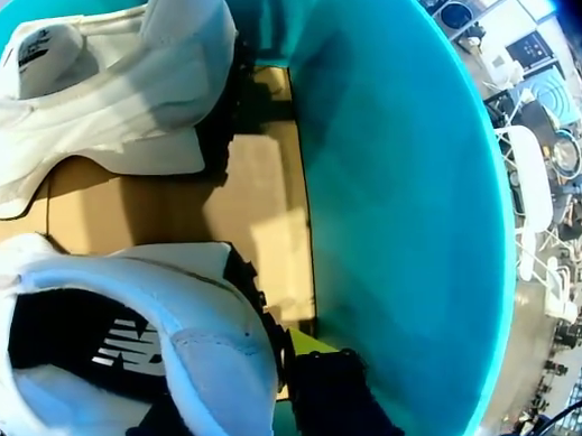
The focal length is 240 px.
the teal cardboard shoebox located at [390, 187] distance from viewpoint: 8.8cm.
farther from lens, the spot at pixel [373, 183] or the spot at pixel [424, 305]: The spot at pixel [373, 183].
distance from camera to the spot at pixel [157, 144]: 11.5cm.
